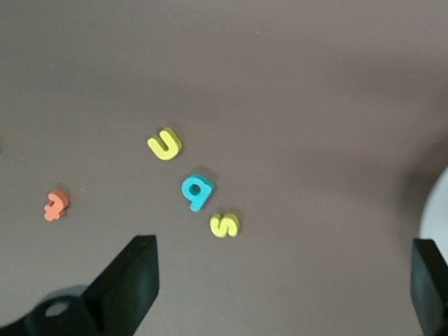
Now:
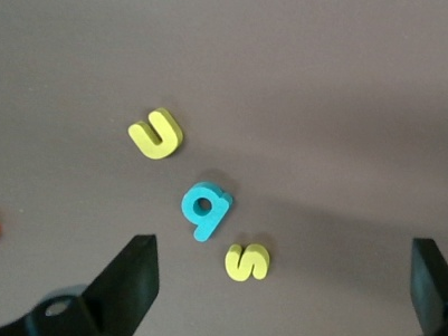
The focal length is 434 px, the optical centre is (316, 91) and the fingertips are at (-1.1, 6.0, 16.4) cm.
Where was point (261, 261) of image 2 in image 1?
[233, 224]
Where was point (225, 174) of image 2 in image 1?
[209, 169]
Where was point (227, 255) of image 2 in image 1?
[211, 220]
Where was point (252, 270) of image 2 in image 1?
[228, 230]
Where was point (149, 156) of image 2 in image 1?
[160, 158]
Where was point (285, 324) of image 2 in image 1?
[251, 265]
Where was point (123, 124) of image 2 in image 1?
[144, 138]
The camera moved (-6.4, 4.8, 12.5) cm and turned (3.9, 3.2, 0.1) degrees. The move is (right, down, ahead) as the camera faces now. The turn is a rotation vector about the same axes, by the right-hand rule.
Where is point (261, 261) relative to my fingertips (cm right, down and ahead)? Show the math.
Match in image 1: (233, 224)
Lens distortion: small
With the camera's turn undone = (233, 224) rotated by (-3.9, -3.2, -0.1) degrees = (206, 259)
Shift in x = 206 - 261 = -55 px
Pixels from centre = 206 - 316 = -110 px
Depth = (focal length * move right - pixels from centre * move ahead) / shift = (434 * (-6.4) - (-110) * 12.5) / (-55) = (-2777.6 - (-1375)) / (-55) = -1402.6 / (-55) = 25.5 cm
Right of the camera = (x - centre x) * depth / focal length = (261 - 316) * 25.5 / 434 = -3.2 cm
Down from the camera = (y - centre y) * depth / focal length = (261 - 91) * 25.5 / 434 = 10.0 cm
Offset = (right, down, depth) - fingertips = (-3.2, 10.0, 25.5) - (-1.1, 6.0, 16.4) = (-2.1, 4.0, 9.1) cm
Between the fingers? no
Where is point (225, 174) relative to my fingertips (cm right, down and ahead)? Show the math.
Match in image 1: (209, 169)
Lens distortion: small
With the camera's turn undone = (209, 169) rotated by (-3.9, -3.2, -0.1) degrees = (181, 202)
Shift in x = 181 - 225 = -44 px
Pixels from centre = 181 - 316 = -135 px
Depth = (focal length * move right - pixels from centre * move ahead) / shift = (434 * (-6.4) - (-135) * 12.5) / (-44) = (-2777.6 - (-1687.5)) / (-44) = -1090.1 / (-44) = 24.8 cm
Right of the camera = (x - centre x) * depth / focal length = (225 - 316) * 24.8 / 434 = -5.2 cm
Down from the camera = (y - centre y) * depth / focal length = (174 - 91) * 24.8 / 434 = 4.7 cm
Offset = (right, down, depth) - fingertips = (-5.2, 4.7, 24.8) - (-1.1, 6.0, 16.4) = (-4.1, -1.3, 8.4) cm
Between the fingers? no
